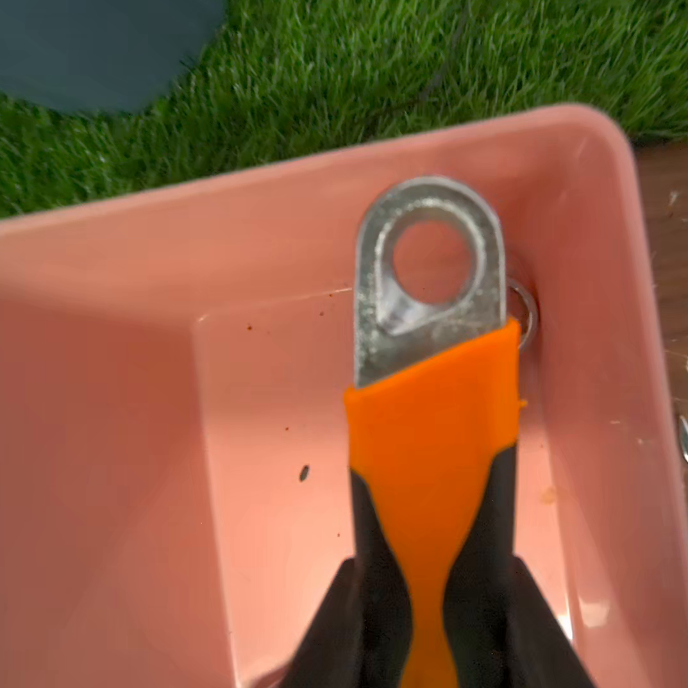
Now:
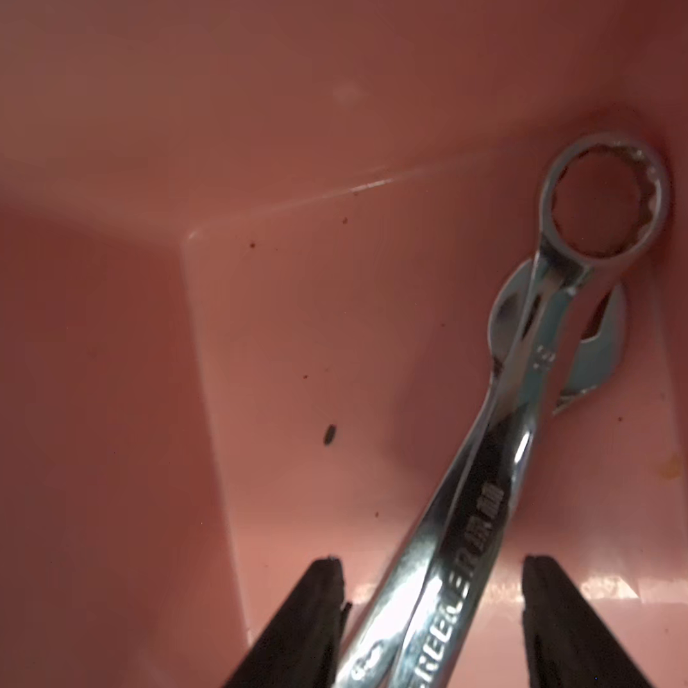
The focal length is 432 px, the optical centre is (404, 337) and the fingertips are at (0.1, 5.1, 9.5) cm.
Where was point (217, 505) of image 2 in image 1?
[209, 531]
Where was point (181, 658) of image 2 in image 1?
[185, 675]
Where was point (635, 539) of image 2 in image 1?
[526, 550]
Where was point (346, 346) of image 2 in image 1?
[320, 404]
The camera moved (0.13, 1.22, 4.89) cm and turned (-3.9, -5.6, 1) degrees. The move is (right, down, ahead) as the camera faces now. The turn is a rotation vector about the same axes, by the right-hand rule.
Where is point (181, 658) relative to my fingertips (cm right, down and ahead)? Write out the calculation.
Match in image 1: (185, 675)
Lens distortion: small
With the camera's turn undone = (185, 675) rotated by (3.9, 5.6, -1) degrees = (250, 621)
Parallax in x = 250 - 181 = 69 px
Pixels from centre = 250 - 404 = -154 px
Depth = (focal length * move right - pixels from centre * move ahead) / parallax = (432 * 0.13 - (-154) * 4.89) / 69 = (56.16 - (-753.06)) / 69 = 809.22 / 69 = 11.7 cm
Right of the camera ≈ -6.1 cm
Down from the camera ≈ 8.1 cm
From the fingertips = (right, down, depth) - fingertips = (-6.1, 8.1, 11.7) - (0.1, 5.1, 9.5) = (-6.2, 3.0, 2.2) cm
Between the fingers? no
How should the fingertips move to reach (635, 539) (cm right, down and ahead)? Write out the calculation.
Match in image 1: (526, 550)
Lens distortion: small
With the camera's turn undone = (526, 550) rotated by (3.9, 5.6, -1) degrees = (572, 518)
Parallax in x = 572 - 635 = -63 px
Pixels from centre = 572 - 404 = 168 px
Depth = (focal length * move right - pixels from centre * move ahead) / parallax = (432 * 0.13 - 168 * 4.89) / (-63) = (56.16 - 821.52) / (-63) = -765.36 / (-63) = 12.1 cm
Right of the camera ≈ 6.4 cm
Down from the camera ≈ 5.3 cm
From the fingertips = (right, down, depth) - fingertips = (6.4, 5.3, 12.1) - (0.1, 5.1, 9.5) = (6.3, 0.2, 2.6) cm
Between the fingers? no
